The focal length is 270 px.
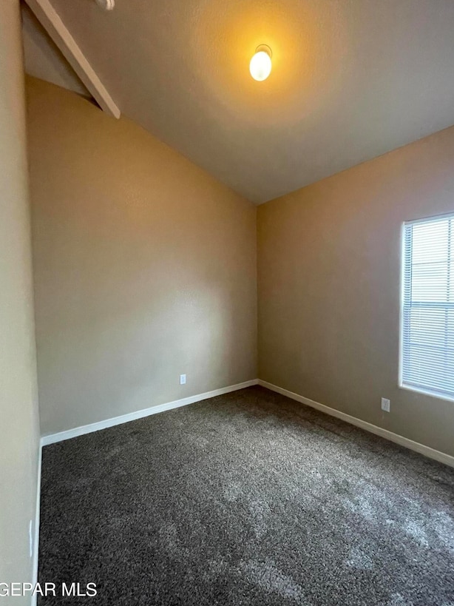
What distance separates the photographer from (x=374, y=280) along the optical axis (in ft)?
8.86

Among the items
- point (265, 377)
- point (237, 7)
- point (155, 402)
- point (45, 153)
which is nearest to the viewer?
point (237, 7)

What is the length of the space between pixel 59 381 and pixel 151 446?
1.13 m

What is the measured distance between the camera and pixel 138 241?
3.14 metres

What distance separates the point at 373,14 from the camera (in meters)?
1.60

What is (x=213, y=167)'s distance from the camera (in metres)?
3.47

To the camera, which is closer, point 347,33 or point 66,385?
point 347,33

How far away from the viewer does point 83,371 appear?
288 centimetres

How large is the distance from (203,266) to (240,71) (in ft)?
6.73

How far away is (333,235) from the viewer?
10.0 feet

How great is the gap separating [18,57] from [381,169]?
2.96 meters

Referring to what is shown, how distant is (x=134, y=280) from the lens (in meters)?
3.14

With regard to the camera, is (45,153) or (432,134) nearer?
(432,134)

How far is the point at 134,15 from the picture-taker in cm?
192

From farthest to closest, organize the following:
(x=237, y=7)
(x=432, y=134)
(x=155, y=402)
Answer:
1. (x=155, y=402)
2. (x=432, y=134)
3. (x=237, y=7)

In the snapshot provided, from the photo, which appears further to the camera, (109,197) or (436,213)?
(109,197)

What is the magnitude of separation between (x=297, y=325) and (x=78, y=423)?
2.74 meters

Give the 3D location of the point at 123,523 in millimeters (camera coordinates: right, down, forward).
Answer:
(-656, 1394, 1733)

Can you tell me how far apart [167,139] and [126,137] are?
18.0 inches

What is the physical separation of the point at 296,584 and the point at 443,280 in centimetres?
237

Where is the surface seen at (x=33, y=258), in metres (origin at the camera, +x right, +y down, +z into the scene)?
(-1.82, -0.42, 2.59)

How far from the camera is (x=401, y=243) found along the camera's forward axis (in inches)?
97.8

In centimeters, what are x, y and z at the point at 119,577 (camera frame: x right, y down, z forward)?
(-55, 140, 140)
